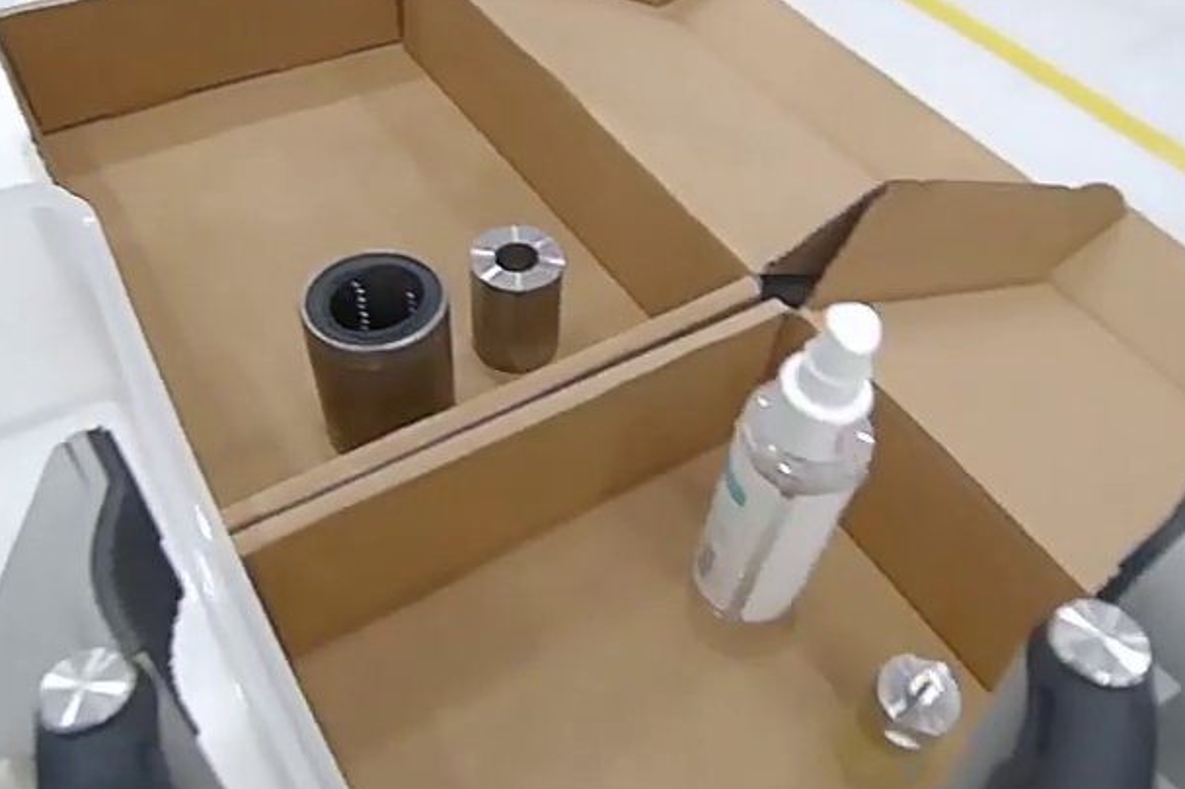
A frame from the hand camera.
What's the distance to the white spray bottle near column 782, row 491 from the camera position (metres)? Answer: About 0.275m.
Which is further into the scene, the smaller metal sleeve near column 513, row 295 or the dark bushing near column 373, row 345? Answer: The smaller metal sleeve.
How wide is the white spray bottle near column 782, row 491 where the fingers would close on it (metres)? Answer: About 0.040m.
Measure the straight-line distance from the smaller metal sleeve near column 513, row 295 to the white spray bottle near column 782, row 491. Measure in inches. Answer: About 5.9in.
